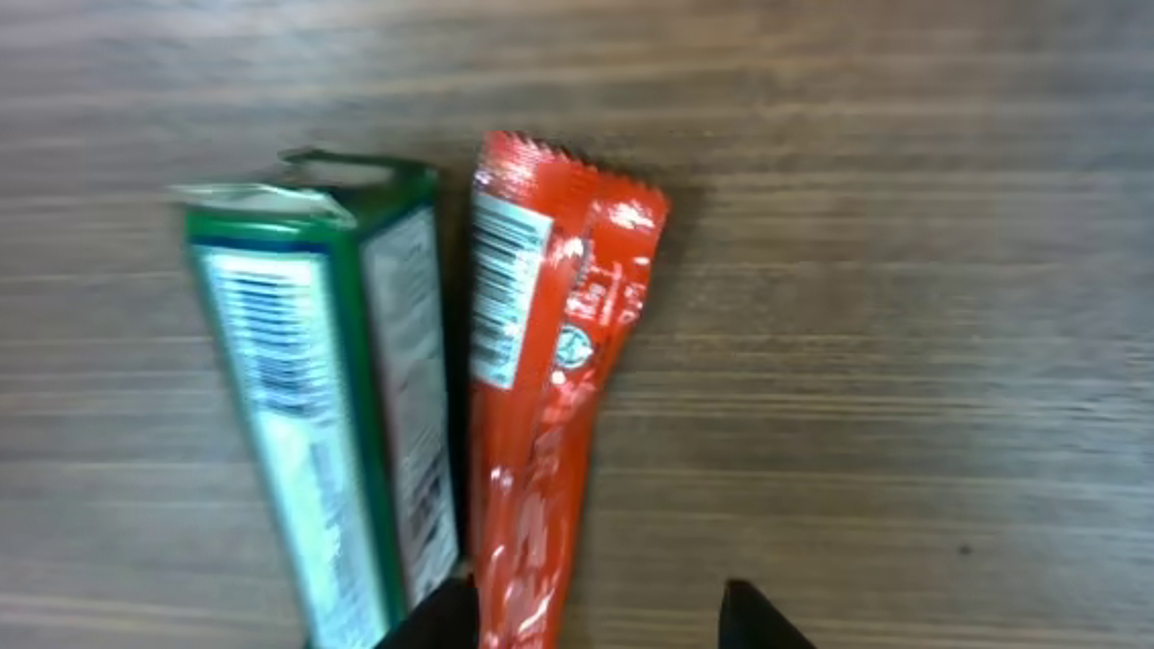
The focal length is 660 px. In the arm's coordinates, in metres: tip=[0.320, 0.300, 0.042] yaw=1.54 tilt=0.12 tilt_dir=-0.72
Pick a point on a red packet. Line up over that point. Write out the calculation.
Red packet: at (545, 409)
Spot straight below the gripper: (617, 406)
Error right in the picture ~ -0.013 m
Error up in the picture ~ 0.009 m
Picture right, in the arm's axes = (cos(yaw), sin(yaw)) = (cos(1.54), sin(1.54)) = (0.031, 1.000)
Picture up, in the arm's axes = (-sin(yaw), cos(yaw)) = (-1.000, 0.031)
Move = error right * picture right + error up * picture up = -0.013 * (0.031, 1.000) + 0.009 * (-1.000, 0.031) = (-0.009, -0.013) m
Goal = tip + move = (0.320, 0.300) + (-0.009, -0.013) = (0.311, 0.287) m
Distance to move = sqrt((-0.009)**2 + (-0.013)**2) = 0.016 m
Already lined up (within 0.02 m)? 0.016 < 0.02, so yes
